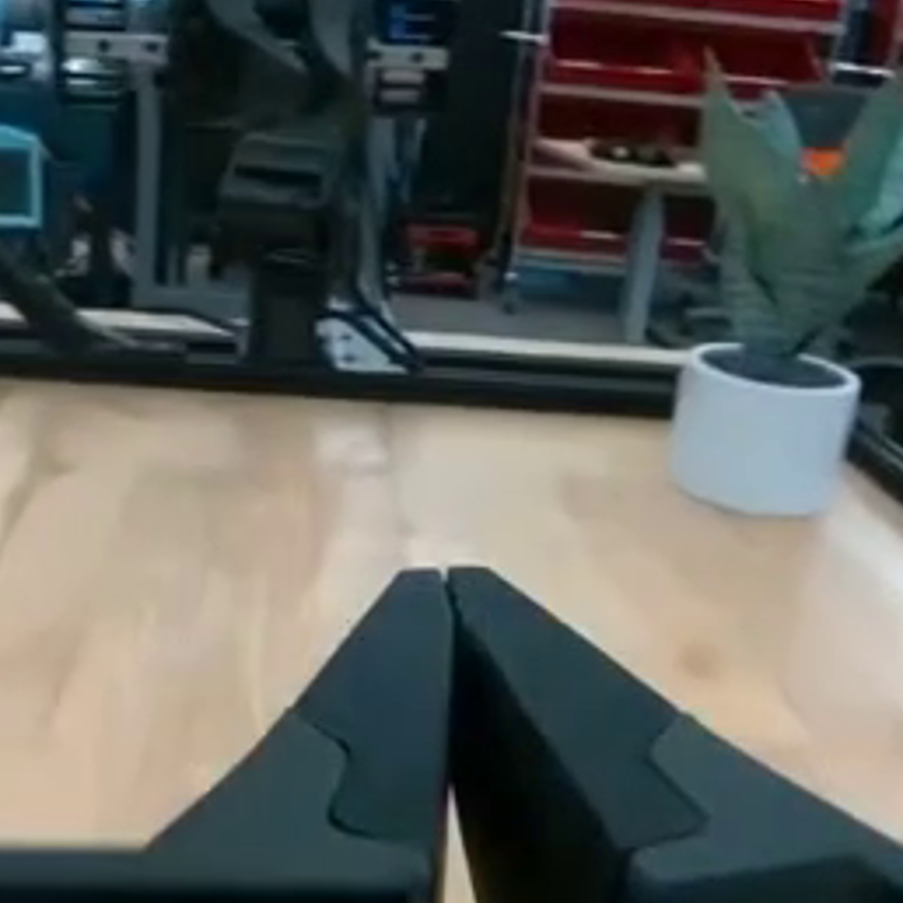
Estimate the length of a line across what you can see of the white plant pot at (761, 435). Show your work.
Real size ≈ 9.1 cm
Edge pixels: (672, 416), (844, 447)
Apparent size = √((844 − 672)² + (447 − 416)²) = 175 px
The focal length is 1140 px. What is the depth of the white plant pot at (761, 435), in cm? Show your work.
Distance from the camera = focal length × real size / apparent size = 1140 × 9.1 / 175 = 59.3 cm
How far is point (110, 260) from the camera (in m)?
2.823
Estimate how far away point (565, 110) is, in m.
4.053
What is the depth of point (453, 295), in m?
4.029
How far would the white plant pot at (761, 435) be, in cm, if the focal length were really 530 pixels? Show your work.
Distance from the camera = focal length × real size / apparent size = 530 × 9.1 / 175 = 27.6 cm
